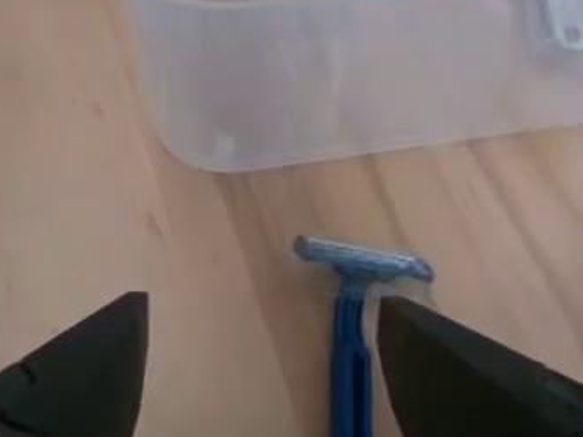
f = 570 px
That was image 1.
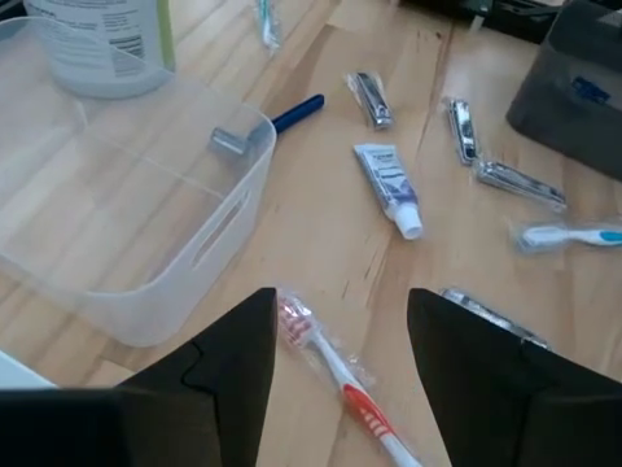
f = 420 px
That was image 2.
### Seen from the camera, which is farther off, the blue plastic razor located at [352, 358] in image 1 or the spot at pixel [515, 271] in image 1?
spot at pixel [515, 271] in image 1

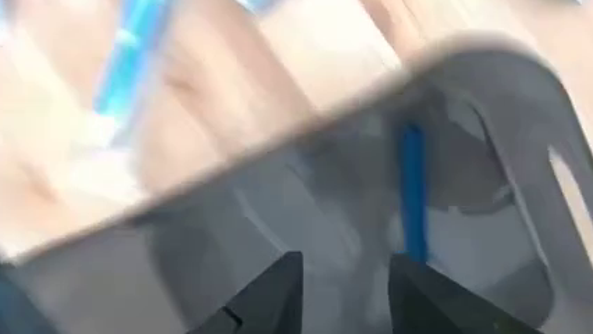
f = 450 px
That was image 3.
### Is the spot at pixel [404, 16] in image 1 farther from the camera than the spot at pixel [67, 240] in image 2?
no

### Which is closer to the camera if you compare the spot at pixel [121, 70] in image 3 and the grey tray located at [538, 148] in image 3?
grey tray located at [538, 148] in image 3

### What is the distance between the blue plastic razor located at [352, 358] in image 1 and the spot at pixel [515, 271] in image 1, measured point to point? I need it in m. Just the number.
0.062

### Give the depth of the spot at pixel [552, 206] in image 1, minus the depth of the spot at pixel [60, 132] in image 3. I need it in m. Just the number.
-0.046

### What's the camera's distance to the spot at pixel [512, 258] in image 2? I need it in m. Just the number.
0.317

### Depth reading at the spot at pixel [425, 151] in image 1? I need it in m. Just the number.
0.201

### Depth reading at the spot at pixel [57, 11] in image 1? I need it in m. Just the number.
0.200

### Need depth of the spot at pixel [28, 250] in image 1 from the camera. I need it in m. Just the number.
0.164

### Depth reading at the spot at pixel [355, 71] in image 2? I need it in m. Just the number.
0.429

